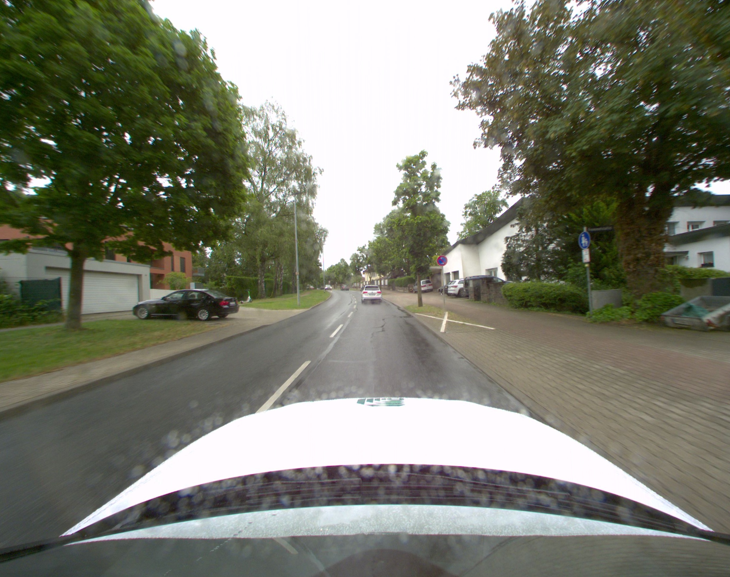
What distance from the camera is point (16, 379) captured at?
5.05 metres

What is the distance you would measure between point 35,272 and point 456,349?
18292mm

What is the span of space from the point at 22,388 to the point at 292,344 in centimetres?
457

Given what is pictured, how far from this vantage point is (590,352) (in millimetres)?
5462

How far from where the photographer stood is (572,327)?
8.14 metres

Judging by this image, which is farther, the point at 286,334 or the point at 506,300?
the point at 506,300

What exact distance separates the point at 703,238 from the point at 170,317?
3602cm

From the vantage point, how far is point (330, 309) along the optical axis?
19051mm

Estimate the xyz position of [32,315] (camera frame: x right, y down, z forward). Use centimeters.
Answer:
(-1294, 103, 1183)

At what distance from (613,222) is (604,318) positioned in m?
3.39

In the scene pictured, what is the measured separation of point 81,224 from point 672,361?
12931mm

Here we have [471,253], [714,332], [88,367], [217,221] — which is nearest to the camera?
[88,367]

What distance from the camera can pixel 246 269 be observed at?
2193 inches

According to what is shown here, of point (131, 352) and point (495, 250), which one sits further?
point (495, 250)

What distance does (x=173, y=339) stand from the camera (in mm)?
8610

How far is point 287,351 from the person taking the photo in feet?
23.3

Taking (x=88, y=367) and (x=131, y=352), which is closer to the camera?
(x=88, y=367)

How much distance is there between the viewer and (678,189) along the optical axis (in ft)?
25.3

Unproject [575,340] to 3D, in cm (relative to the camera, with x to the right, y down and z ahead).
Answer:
(487, 119, 648)

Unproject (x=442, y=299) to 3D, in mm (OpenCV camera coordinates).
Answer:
(6396, 919, 23362)

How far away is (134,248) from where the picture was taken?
11.8 meters

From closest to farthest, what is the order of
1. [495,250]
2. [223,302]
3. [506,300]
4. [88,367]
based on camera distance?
[88,367]
[223,302]
[506,300]
[495,250]

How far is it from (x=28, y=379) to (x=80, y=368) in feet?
2.29
